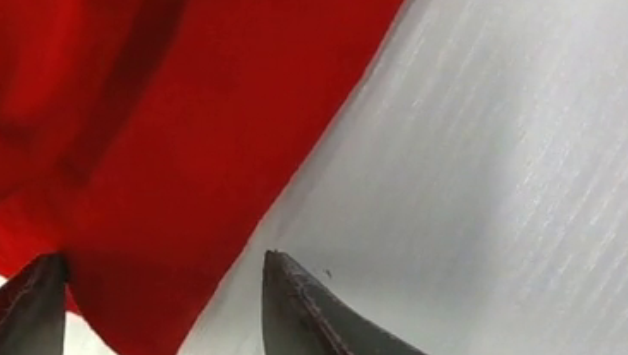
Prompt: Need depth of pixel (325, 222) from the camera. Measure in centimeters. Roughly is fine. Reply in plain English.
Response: The estimated depth of pixel (325, 222) from the camera is 15 centimeters.

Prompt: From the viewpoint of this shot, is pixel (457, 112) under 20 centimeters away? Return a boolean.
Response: true

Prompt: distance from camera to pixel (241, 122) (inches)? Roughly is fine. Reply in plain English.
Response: Pixel (241, 122) appears at a camera distance of 5 inches.

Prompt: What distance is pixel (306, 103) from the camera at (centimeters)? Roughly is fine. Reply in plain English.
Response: The distance between the lens and pixel (306, 103) is 14 centimeters.

